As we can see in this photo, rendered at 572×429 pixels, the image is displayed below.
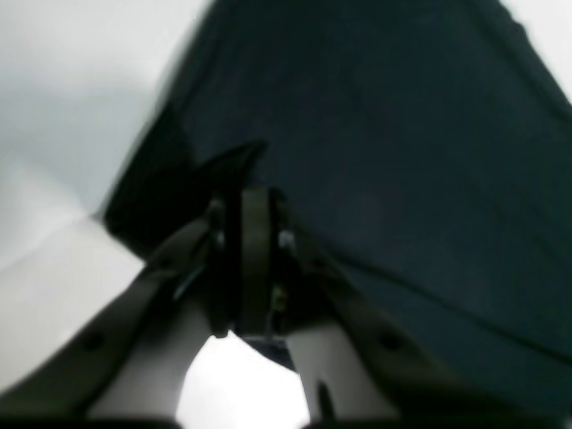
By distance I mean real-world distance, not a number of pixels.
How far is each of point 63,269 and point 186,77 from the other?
11.8cm

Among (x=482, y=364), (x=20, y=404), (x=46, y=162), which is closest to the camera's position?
(x=20, y=404)

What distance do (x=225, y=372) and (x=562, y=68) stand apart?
1.499 feet

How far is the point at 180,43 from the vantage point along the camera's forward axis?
0.190 meters

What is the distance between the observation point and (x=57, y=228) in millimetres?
153

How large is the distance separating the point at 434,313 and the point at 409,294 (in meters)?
0.025

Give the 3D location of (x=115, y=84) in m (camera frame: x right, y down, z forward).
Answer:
(-0.088, -0.067, 0.170)

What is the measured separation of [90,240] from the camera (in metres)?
0.160

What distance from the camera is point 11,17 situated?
0.145m

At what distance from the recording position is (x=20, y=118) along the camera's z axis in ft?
0.480

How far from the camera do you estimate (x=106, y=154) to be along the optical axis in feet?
0.545

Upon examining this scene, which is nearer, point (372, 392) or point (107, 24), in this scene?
point (372, 392)

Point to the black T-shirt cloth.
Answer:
(405,171)

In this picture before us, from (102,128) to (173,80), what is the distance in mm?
47

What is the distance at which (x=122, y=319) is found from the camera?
64mm

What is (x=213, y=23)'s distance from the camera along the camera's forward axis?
0.200 metres

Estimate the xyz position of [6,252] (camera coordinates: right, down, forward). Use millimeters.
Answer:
(-125, 17, 142)

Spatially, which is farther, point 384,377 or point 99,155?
point 99,155
